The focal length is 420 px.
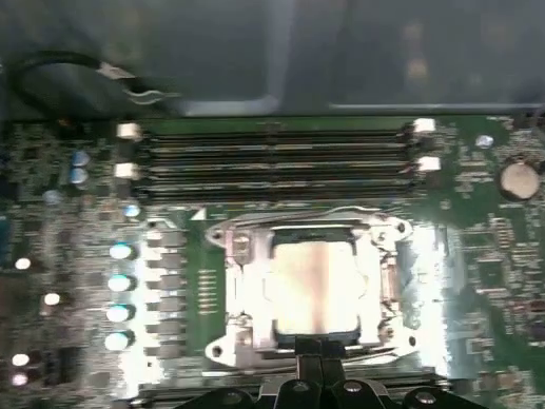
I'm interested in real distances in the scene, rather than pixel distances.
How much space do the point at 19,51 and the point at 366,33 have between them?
137 mm

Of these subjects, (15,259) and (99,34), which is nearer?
(99,34)

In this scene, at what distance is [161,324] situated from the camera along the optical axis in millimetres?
200

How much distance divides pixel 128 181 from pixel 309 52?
0.106 meters

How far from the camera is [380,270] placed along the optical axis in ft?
0.674

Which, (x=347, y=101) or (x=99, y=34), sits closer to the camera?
(x=99, y=34)

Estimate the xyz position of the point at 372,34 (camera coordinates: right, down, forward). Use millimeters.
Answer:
(40, -67, 161)

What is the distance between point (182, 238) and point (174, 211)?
1.6 centimetres

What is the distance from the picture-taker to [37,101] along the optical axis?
19.3 cm

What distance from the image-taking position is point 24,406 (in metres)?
0.195

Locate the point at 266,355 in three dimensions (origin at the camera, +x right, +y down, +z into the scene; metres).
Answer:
(-0.003, 0.072, 0.199)

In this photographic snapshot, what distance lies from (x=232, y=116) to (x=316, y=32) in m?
0.081

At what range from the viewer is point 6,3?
0.475 ft

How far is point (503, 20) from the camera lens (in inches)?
5.99

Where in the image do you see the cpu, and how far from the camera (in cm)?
[312, 287], 20.2 cm

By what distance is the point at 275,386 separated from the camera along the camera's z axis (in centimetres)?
11.6

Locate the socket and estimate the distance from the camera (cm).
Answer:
(233, 298), 20.4 cm

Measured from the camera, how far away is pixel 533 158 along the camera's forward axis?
225 mm

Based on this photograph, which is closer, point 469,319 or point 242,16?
point 242,16
